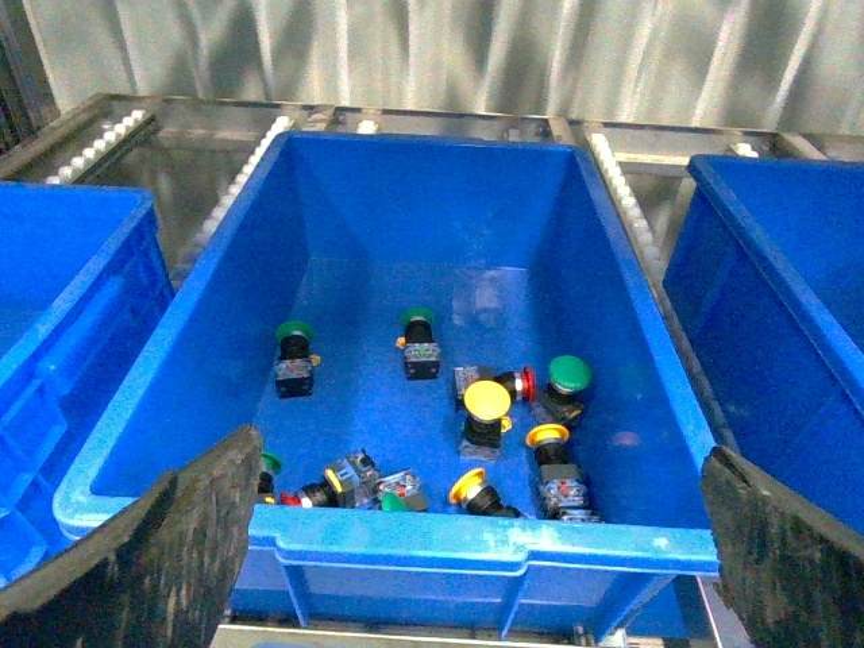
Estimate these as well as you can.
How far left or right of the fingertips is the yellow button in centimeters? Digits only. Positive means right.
3.9
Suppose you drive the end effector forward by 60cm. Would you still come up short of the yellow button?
no
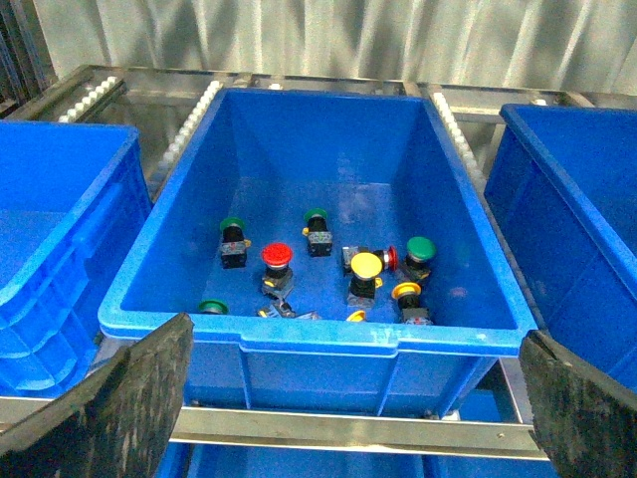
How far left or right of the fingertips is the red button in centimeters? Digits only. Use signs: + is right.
-6.3
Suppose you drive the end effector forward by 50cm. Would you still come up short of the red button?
no
